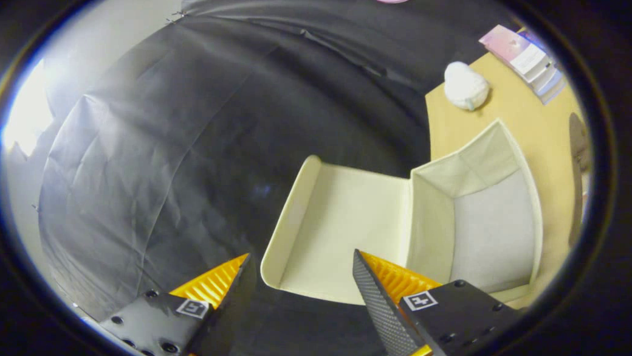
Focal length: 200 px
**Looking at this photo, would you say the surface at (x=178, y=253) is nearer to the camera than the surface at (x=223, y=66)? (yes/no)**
yes

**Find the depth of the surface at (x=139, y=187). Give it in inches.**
13.5 inches

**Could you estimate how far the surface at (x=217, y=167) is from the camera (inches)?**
16.8 inches

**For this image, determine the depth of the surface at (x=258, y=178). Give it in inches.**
18.1 inches

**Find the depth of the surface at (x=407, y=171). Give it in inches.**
24.3 inches

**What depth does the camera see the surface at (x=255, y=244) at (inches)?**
16.6 inches

